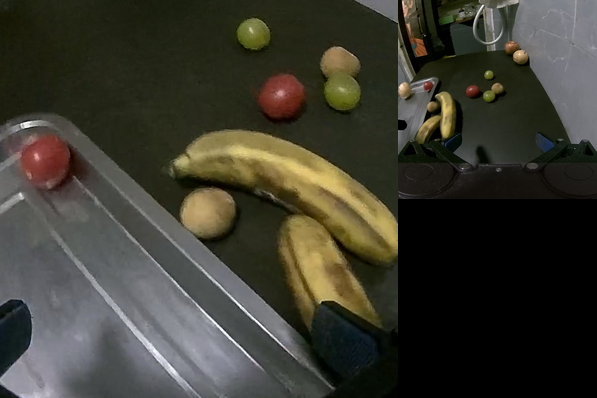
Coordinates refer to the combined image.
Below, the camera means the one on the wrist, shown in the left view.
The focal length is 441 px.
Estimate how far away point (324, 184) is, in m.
0.219
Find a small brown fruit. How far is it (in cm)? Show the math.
Location: (208, 212)
Edge pixels: (179, 214), (237, 214)
Apparent size = 237 - 179 = 58 px
True size: about 3.1 cm
Distance = focal length * true size / apparent size = 441 * 3.1 / 58 = 23.6 cm
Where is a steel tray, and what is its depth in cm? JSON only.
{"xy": [108, 291], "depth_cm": 23.3}
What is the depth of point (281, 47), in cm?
34.3
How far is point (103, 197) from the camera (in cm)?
26.4
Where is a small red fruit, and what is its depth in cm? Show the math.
Location: (46, 160)
Edge pixels: (35, 137), (60, 186)
Apparent size = sqrt((60 - 35)^2 + (186 - 137)^2) = 55 px
True size: about 3.5 cm
Distance = focal length * true size / apparent size = 441 * 3.5 / 55 = 28.1 cm
